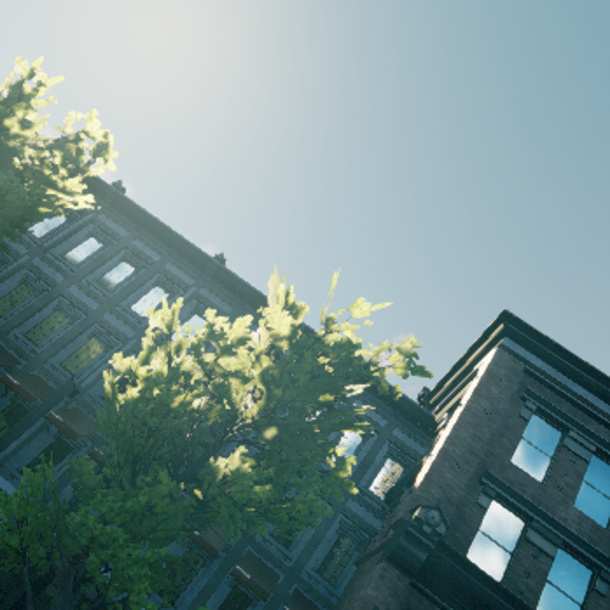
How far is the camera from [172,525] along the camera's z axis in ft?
29.8

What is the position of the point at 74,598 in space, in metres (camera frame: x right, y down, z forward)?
(-3.81, 4.86, 8.98)

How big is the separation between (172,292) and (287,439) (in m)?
10.7

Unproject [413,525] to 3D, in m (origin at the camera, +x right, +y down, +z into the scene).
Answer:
(2.34, 4.80, 11.99)

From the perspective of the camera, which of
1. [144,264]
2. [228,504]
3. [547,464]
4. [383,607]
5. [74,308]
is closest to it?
[228,504]

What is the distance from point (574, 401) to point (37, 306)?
54.7 ft

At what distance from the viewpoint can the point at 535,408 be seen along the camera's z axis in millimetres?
15191

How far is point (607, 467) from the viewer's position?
14.9 meters

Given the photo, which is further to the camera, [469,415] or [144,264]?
[144,264]

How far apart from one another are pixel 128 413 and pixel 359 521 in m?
9.72

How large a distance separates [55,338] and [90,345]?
1.12 metres

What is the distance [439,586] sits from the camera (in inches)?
476

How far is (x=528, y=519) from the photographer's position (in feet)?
44.0

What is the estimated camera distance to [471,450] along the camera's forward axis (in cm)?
1387

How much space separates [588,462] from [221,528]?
10042 millimetres

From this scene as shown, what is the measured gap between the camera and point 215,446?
35.7 feet

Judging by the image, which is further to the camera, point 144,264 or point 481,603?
point 144,264

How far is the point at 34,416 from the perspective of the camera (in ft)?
50.9

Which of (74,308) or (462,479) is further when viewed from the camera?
(74,308)

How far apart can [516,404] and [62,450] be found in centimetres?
1291

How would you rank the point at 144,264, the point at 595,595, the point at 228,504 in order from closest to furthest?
the point at 228,504
the point at 595,595
the point at 144,264

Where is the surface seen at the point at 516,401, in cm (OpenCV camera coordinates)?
(578, 268, 1536)

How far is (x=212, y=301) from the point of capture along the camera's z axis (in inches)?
786
